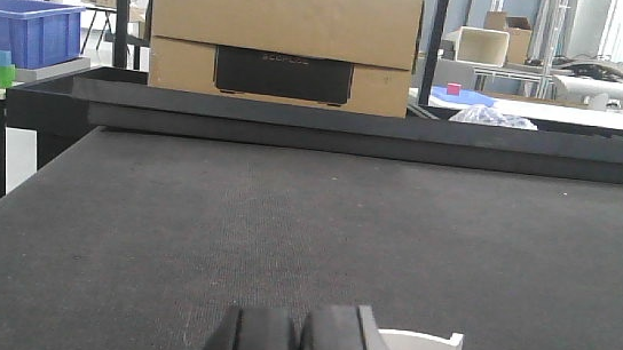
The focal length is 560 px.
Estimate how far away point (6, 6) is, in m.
1.792
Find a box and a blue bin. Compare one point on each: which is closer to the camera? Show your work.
Box: at (241, 33), depth ≈ 96.6 cm
Blue bin: at (40, 31), depth ≈ 156.8 cm
Comparison: 96.6 < 156.8
Closer: box
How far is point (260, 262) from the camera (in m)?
0.546
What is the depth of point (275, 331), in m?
0.099
